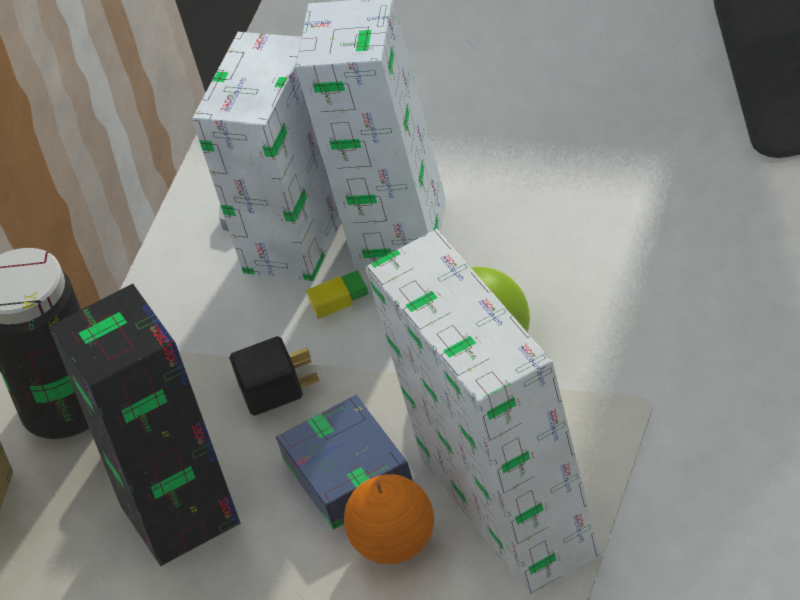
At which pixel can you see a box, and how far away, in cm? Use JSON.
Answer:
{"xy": [267, 159], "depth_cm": 250.4}

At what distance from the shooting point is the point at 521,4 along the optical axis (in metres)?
2.779

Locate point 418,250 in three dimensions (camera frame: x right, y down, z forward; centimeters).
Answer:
(1.3, -3.5, 229.3)

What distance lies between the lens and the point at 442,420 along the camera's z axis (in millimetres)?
2308

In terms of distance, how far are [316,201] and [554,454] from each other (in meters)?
0.417

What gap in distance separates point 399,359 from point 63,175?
103.4 cm

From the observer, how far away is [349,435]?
242.9 centimetres

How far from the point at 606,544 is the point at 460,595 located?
0.363ft

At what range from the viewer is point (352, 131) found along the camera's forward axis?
97.87 inches

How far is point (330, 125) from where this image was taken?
248.4cm

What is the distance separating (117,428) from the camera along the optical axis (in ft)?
7.585

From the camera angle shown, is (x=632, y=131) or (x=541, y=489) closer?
(x=541, y=489)

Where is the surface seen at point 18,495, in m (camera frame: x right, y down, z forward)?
(-0.290, 0.149, 2.494)

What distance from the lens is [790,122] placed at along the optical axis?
259.9 centimetres

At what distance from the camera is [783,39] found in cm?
266.8

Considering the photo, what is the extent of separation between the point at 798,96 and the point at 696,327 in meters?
0.249

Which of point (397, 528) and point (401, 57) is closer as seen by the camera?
point (397, 528)
